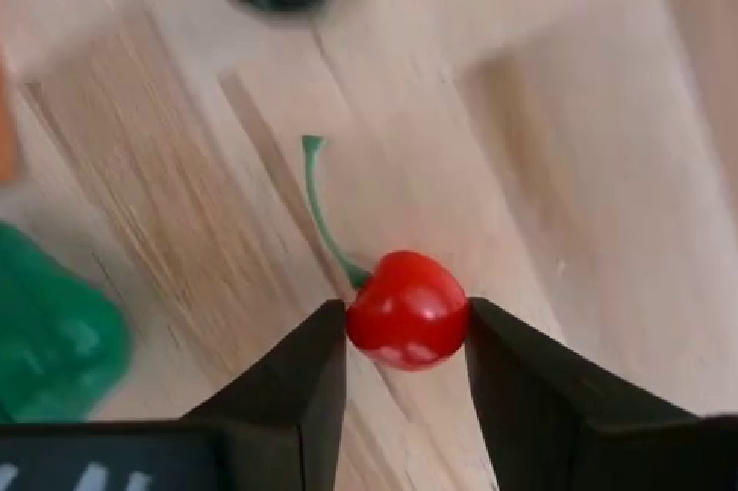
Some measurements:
(1) A person stands across from the camera looking straight at it. To that person, is the red cherry at (408, 312) on the right or left side of the green pepper at (0, 340)?
Solution: left
(2) Suppose the picture is rotated 270 degrees clockwise. Is the green pepper at (0, 340) then in the top or bottom half?
Solution: bottom
